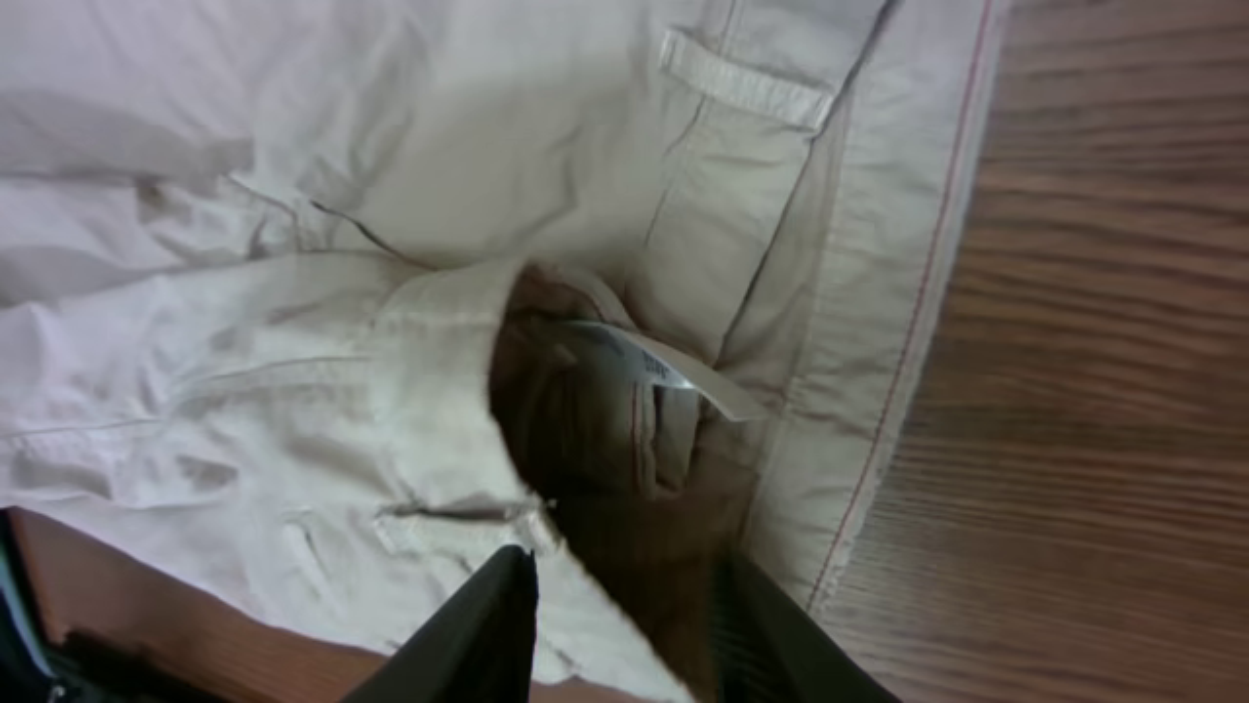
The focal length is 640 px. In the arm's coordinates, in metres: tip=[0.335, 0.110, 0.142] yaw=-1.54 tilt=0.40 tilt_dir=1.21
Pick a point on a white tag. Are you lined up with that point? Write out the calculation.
White tag: at (648, 360)
Going straight down, the gripper lands at: (769, 340)
Error right in the picture ≈ -0.034 m
Error up in the picture ≈ -0.002 m
Picture right, in the arm's axes = (cos(yaw), sin(yaw)) = (cos(-1.54), sin(-1.54)) = (0.031, -1.000)
Picture up, in the arm's axes = (-sin(yaw), cos(yaw)) = (1.000, 0.031)
Move = error right · picture right + error up · picture up = -0.034 · (0.031, -1.000) + (-0.002) · (1.000, 0.031) = (-0.003, 0.034) m
New position = tip + move = (0.335, 0.110) + (-0.003, 0.034) = (0.332, 0.144) m
Length of the move = √((-0.003)² + 0.034²) = 0.034 m
Lined up (within 0.02 m)? 0.034 ≥ 0.02, so no
